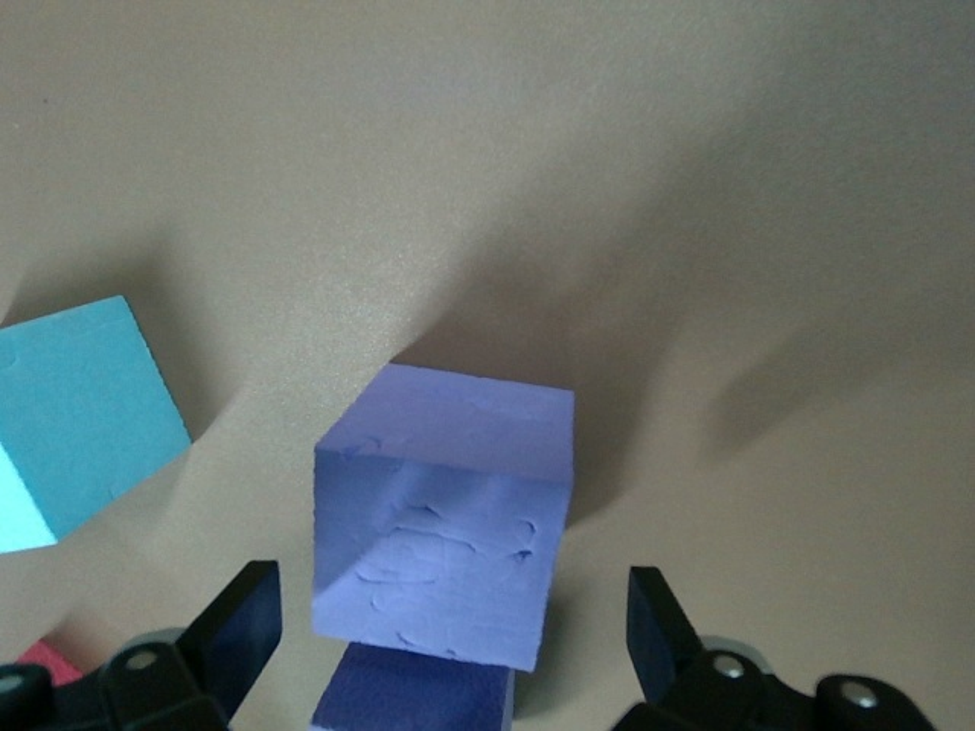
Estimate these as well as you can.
Question: Of the two objects the light blue block at column 89, row 418 and the blue-purple block at column 384, row 689, which is at the smaller distance from the gripper's fingertips?
Answer: blue-purple block

Question: Horizontal direction for moving the purple block at column 445, row 468 to the light blue block at column 89, row 418? (left/right)
Answer: left

Question: To drag the blue-purple block at column 384, row 689 across to the purple block at column 445, row 468, does it go up or down in the image?
Answer: up

